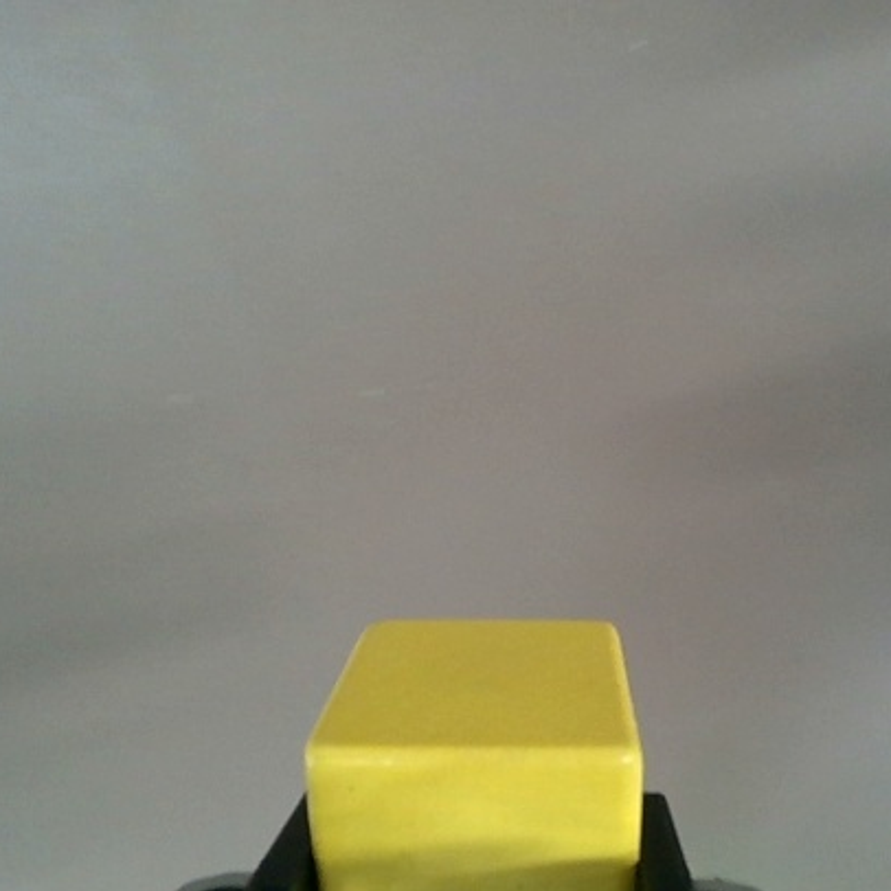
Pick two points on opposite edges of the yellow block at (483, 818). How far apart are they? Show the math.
True size ≈ 5.3 cm
Endpoints: (310, 818), (639, 818)
Size in pixels = 639 - 310 = 329 px
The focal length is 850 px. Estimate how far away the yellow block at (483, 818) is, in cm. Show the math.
Distance = focal length · true size / size in pixels = 850 · 5.3 / 329 = 13.7 cm
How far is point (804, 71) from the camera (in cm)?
39.5
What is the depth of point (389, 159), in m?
0.399
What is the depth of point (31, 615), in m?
0.491
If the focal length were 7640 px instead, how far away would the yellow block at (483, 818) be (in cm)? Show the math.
Distance = focal length · true size / size in pixels = 7640 · 5.3 / 329 = 123.1 cm
